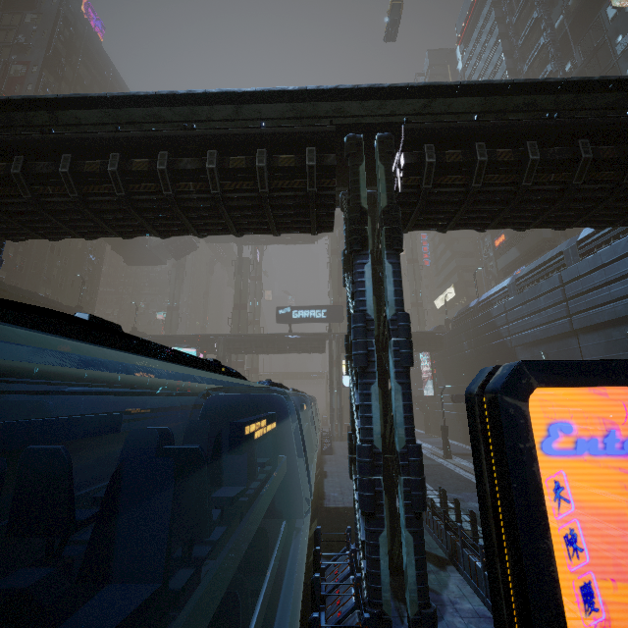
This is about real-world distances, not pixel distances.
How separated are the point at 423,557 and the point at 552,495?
45.3ft

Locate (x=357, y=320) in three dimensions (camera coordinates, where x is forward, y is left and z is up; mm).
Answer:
(7625, -1060, -155)

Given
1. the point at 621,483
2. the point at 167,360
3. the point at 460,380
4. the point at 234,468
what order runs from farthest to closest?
the point at 460,380 → the point at 621,483 → the point at 234,468 → the point at 167,360

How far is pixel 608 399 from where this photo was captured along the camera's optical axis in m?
14.0

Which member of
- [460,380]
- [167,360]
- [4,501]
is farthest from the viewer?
[460,380]

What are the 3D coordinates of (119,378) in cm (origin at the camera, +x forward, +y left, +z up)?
(3872, 2402, -793)

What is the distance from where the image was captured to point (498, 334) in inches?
1001

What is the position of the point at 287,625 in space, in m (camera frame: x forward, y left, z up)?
(3.57, 0.30, -3.54)

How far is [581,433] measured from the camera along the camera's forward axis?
57.2 feet

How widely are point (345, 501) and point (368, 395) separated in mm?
10236

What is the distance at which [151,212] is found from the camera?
373 inches

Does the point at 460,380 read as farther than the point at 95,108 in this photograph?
Yes

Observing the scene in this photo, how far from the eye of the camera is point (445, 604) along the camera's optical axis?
24.1 feet

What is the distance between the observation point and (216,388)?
121ft

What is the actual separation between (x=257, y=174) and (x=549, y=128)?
780 cm

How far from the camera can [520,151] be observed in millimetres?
8336

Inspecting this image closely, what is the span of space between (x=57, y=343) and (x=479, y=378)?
2.59 m

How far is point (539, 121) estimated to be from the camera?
27.1 feet

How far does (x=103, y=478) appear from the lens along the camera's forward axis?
36.9 ft

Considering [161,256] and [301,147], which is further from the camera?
[161,256]

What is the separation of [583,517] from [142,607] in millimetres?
17302

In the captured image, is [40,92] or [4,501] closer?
[4,501]

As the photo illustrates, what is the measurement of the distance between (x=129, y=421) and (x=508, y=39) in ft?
198
